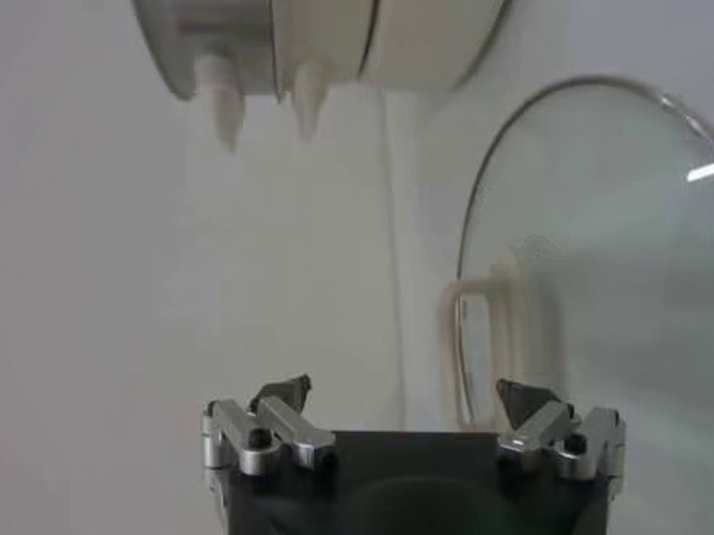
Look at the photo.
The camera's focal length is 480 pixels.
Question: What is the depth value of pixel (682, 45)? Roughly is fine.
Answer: Roughly 18 cm.

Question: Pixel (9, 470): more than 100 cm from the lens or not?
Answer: No.

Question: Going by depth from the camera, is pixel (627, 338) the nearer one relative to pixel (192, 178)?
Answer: Yes.

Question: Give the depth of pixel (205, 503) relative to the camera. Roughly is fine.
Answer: Roughly 60 cm.

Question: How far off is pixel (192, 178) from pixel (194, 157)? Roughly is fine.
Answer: Roughly 3 cm.

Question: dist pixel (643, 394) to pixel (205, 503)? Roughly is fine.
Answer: Roughly 56 cm.

